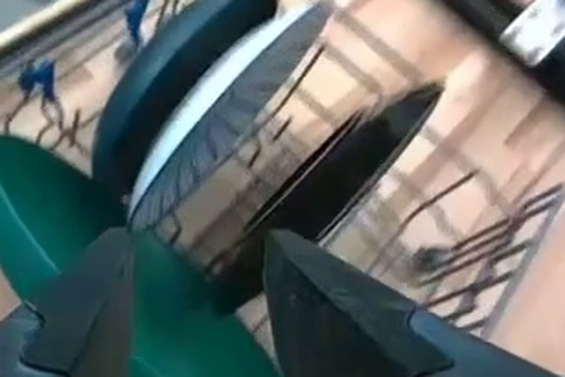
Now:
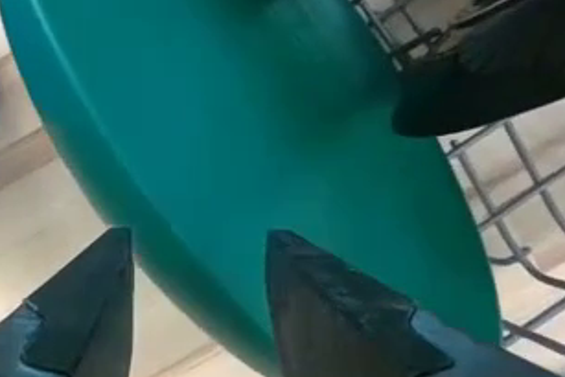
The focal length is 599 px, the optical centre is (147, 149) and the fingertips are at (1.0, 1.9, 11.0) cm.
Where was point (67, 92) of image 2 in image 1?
[48, 270]
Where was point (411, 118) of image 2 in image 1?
[223, 303]
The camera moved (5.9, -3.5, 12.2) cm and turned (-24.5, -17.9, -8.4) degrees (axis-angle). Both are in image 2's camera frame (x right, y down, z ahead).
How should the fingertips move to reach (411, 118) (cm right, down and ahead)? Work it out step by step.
Same point in image 1: (223, 303)
Lens distortion: small
Corrected for the turn = (223, 303) rotated by (24.5, 17.9, 8.4) degrees = (420, 68)
Parallax in y = 68 - 118 = -50 px
Pixels from centre = 68 - 149 = -81 px
Depth = (focal length * move down - pixels from centre * move ahead) / parallax = (599 * (-3.5) - (-81) * 12.2) / (-50) = (-2096.5 - (-988.2)) / (-50) = -1108.3 / (-50) = 22.2 cm
Right of the camera = (x - centre x) * depth / focal length = (411 - 147) * 22.2 / 599 = 9.8 cm
Down from the camera = (y - centre y) * depth / focal length = (118 - 149) * 22.2 / 599 = -1.1 cm
From the fingertips = (right, down, depth) - fingertips = (9.8, -1.1, 22.2) - (1.0, 1.9, 11.0) = (8.8, -3.0, 11.2) cm
Between the fingers? no
